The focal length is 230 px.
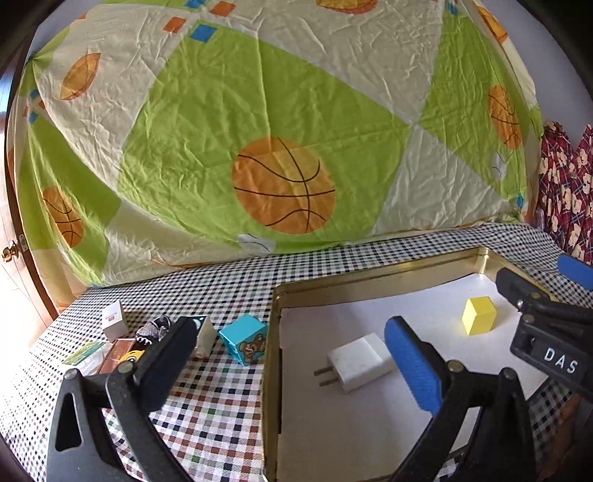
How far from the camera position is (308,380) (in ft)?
0.564

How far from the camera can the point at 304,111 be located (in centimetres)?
29.4

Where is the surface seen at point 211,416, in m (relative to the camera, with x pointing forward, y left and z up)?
(0.149, 0.067, -0.139)

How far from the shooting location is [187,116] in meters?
0.282

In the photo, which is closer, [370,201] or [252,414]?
[252,414]

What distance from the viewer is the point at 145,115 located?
271 mm

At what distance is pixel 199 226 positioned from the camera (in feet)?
1.224

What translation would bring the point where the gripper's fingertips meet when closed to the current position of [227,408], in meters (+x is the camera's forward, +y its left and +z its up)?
(0.028, 0.054, -0.099)

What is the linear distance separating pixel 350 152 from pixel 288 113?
114 mm

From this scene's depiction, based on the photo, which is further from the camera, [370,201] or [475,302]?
[370,201]

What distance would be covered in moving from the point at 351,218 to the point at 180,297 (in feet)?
1.037

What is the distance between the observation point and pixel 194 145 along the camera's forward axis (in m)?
0.304

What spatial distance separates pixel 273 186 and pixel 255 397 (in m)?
0.285

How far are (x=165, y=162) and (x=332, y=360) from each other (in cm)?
36.3

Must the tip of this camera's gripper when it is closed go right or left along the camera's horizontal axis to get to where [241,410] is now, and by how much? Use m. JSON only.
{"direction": "left", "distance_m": 0.040}

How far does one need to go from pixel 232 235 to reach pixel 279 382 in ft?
0.888

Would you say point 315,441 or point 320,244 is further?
point 320,244

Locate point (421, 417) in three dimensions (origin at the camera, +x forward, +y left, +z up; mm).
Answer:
(114, -98, -122)

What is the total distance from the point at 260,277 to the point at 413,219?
0.967ft

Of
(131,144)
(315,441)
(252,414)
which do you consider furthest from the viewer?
(131,144)

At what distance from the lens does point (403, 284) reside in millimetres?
243

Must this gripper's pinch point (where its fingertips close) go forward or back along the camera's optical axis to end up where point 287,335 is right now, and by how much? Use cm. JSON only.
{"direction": "forward", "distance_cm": 9.2}

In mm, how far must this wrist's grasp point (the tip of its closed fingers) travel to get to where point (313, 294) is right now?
117

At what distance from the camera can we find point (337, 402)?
0.147 m

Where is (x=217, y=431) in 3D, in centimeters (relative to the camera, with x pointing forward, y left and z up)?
(13.5, 5.9, -14.4)

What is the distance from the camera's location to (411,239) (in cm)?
38.6

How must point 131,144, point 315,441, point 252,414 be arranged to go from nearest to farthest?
point 315,441, point 252,414, point 131,144
